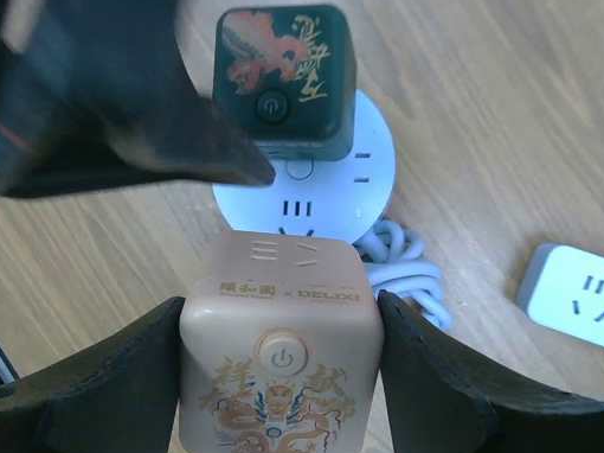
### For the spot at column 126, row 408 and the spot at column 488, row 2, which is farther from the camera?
The spot at column 488, row 2.

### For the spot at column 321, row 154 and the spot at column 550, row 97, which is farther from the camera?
The spot at column 550, row 97.

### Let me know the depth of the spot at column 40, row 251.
31.1 cm.

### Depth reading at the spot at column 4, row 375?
32.2 cm.

